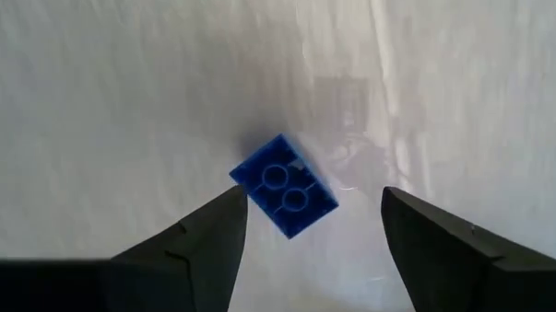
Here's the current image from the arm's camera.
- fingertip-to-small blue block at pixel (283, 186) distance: 0.032 m
